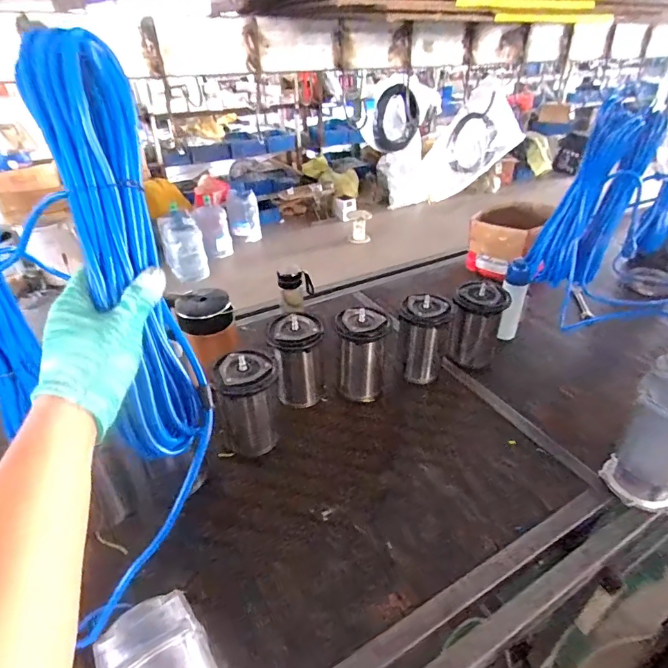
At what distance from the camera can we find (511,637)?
47.80 inches

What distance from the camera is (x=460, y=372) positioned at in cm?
118.8

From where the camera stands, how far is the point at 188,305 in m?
1.09

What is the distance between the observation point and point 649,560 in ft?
5.18

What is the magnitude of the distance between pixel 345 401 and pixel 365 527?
1.110 ft

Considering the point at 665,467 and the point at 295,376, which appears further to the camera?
the point at 295,376

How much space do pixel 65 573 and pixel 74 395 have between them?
0.385 feet

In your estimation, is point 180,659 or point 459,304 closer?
point 180,659

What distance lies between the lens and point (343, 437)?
3.672ft

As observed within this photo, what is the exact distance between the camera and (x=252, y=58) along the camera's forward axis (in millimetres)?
509

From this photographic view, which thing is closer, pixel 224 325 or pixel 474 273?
pixel 224 325

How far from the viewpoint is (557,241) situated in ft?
3.16

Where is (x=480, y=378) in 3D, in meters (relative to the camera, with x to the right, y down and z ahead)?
(0.401, 0.123, 1.204)

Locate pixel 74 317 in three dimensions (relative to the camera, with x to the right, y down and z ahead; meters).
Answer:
(-0.204, -0.013, 0.345)

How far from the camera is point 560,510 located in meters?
0.88

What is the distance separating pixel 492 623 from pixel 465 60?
1391mm

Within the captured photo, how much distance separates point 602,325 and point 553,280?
0.39m

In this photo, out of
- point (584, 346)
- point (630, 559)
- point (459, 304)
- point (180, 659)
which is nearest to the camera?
point (180, 659)

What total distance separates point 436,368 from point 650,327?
54.4 cm

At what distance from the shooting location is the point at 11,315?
47.4cm

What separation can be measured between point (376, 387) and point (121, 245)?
87.9 cm

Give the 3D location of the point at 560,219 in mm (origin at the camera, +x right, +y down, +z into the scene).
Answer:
(486, -245, 942)

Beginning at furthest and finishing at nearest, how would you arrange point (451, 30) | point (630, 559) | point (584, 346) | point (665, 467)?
point (630, 559) → point (584, 346) → point (665, 467) → point (451, 30)
